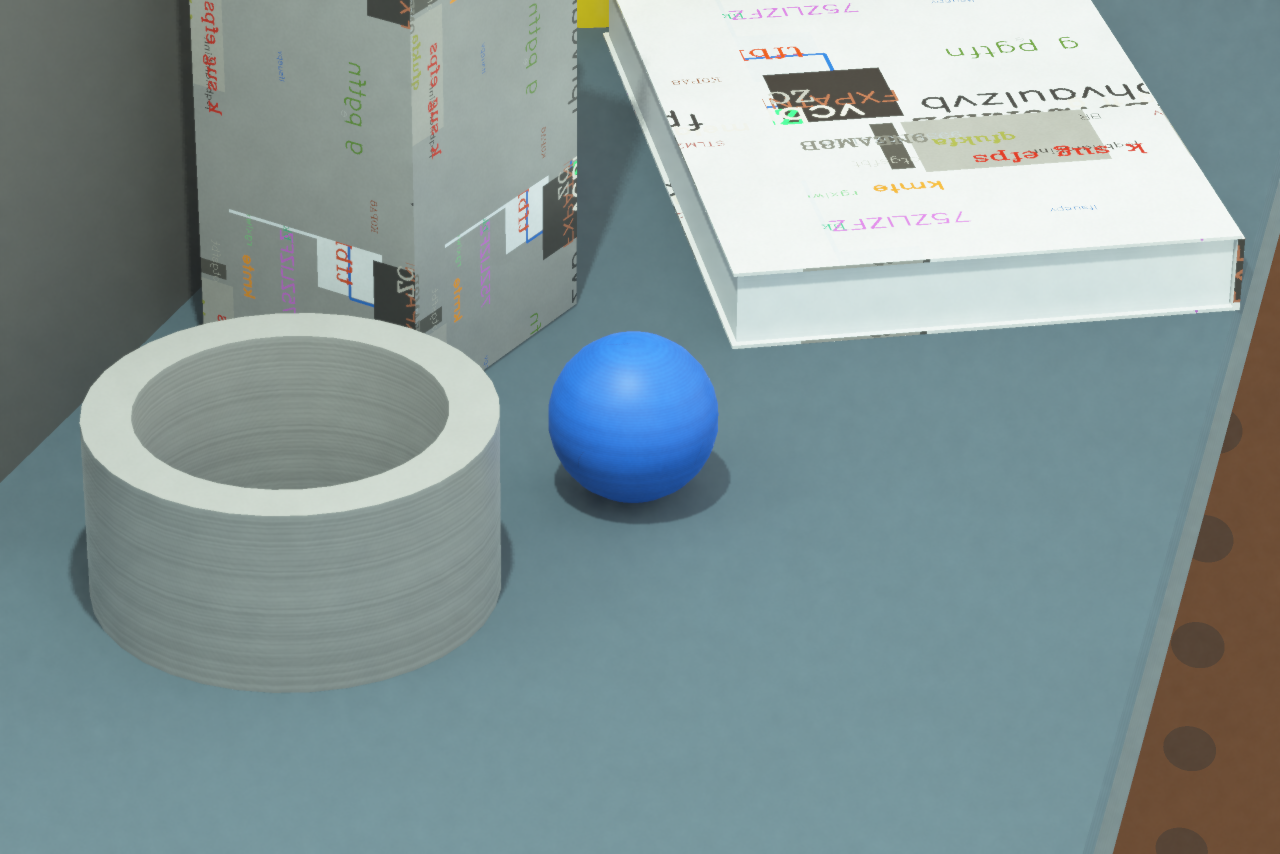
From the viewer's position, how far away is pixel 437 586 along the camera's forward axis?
42.44 inches

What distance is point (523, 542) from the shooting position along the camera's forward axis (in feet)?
3.726

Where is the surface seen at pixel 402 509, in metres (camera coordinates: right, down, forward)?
(-0.055, 0.019, 1.060)

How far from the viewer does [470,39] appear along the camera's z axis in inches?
45.72

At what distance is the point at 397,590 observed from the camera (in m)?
1.070

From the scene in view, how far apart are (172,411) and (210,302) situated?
0.318 feet

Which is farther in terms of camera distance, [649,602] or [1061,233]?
[1061,233]

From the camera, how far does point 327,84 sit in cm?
115.8

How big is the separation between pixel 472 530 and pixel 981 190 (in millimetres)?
238

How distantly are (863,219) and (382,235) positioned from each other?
0.480 feet

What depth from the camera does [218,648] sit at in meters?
1.071

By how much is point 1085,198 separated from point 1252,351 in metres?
0.592

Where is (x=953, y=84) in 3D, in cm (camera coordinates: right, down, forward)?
(9.0, -9.9, 131.9)

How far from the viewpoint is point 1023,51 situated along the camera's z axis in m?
1.339

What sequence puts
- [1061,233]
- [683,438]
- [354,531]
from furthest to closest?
[1061,233] → [683,438] → [354,531]

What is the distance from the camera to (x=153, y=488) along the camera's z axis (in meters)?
1.061
